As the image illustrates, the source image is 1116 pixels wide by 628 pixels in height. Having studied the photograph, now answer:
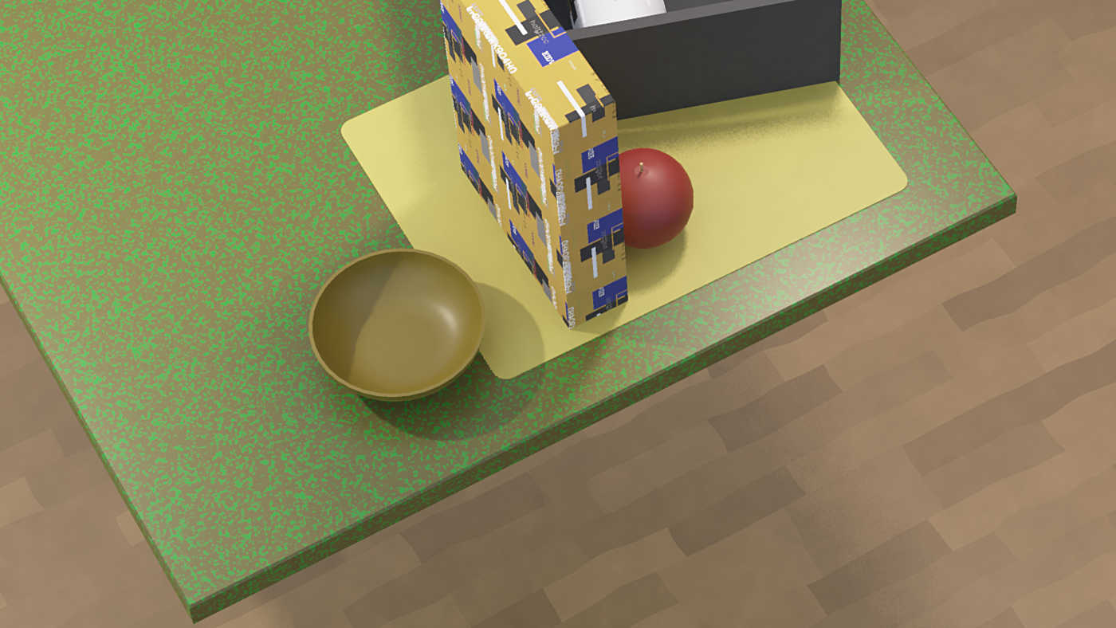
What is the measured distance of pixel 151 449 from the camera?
2.83 meters

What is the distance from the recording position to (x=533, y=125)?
267.8 centimetres

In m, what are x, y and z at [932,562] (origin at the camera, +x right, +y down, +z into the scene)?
(0.378, 0.251, 3.546)

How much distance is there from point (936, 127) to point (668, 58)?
237 mm

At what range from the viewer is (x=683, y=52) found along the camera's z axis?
2919mm

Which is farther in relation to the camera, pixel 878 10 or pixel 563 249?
pixel 878 10

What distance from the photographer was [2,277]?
9.601ft

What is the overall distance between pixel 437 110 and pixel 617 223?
0.28 meters

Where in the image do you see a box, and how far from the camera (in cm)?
(540, 148), 269.0 cm

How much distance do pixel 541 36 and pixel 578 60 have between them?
1.46 inches

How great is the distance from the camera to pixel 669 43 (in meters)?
2.91

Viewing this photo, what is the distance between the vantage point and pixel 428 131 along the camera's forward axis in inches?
117.50

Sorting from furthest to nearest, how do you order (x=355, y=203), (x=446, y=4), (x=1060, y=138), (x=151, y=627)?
(x=1060, y=138), (x=151, y=627), (x=355, y=203), (x=446, y=4)

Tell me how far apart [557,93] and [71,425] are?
1.19 meters

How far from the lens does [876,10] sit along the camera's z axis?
3938 mm

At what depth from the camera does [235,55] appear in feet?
9.98

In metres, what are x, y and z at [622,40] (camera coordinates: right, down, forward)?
(0.053, -0.225, 2.891)

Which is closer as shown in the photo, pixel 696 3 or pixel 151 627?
pixel 696 3
